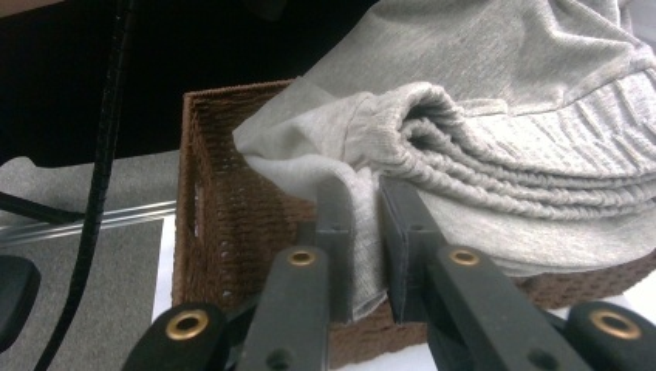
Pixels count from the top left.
**What's the range from the camera to the surface at <430, 271>?**
About 7.1 cm.

**How long would a straight line from the surface at <359, 144> to the surface at <147, 311> be?**
About 110.8 cm.

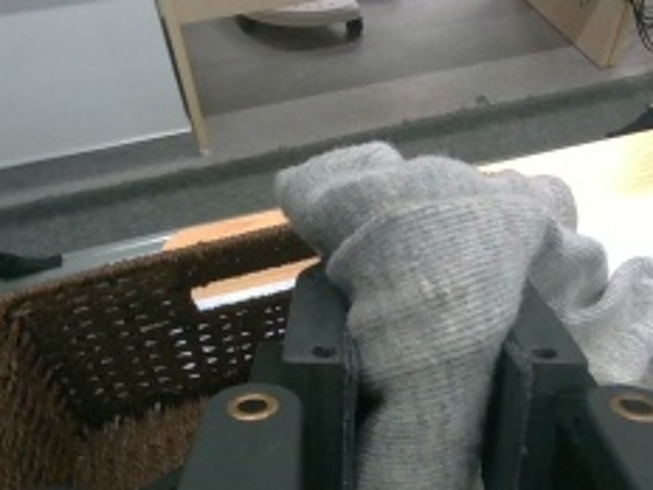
**What's the range from the camera to the surface at <178, 375>?**
About 36.3 cm.

**How long would a straight line from the surface at <513, 237> to the surface at <482, 232> be?**
About 0.6 cm.

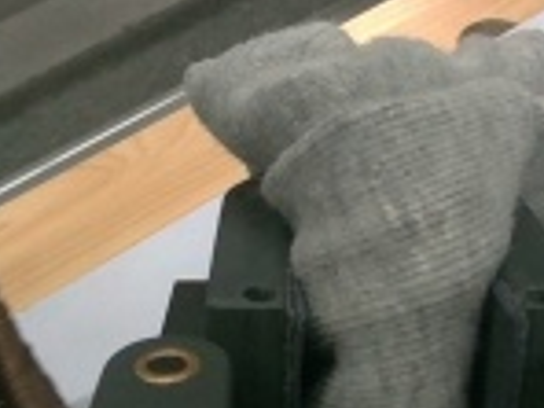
**What's the range from the camera to the surface at <317, 240>?**
About 8.5 cm.

**How long would a straight line from the surface at <409, 351> to the surface at <406, 185> be?**
About 1.7 cm.

